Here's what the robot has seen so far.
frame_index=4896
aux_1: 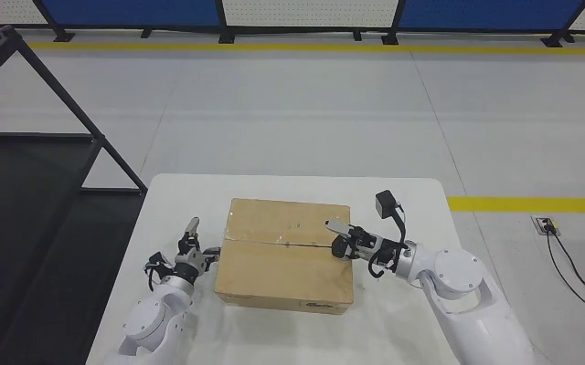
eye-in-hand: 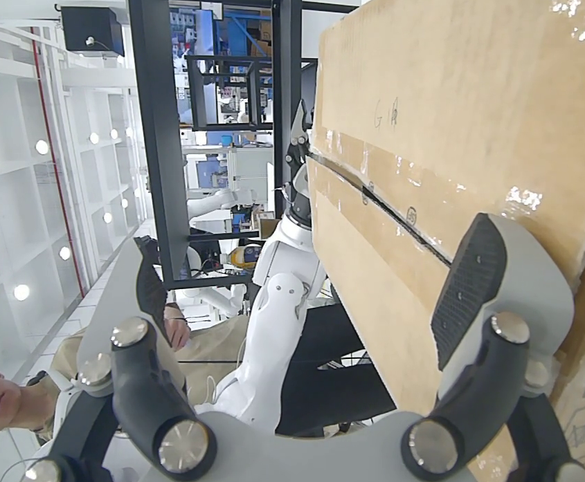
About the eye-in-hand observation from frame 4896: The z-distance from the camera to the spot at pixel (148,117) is 736 mm.
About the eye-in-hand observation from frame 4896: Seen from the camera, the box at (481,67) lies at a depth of 103 mm.
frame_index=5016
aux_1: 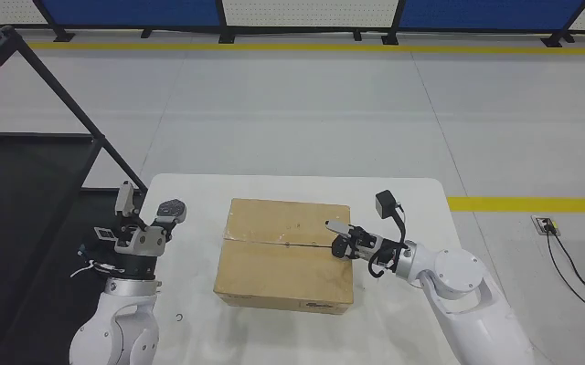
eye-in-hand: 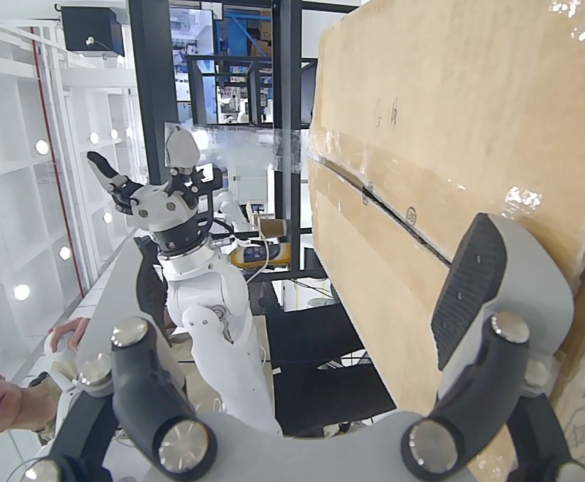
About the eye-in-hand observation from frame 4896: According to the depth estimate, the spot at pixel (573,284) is 80 mm from the camera.
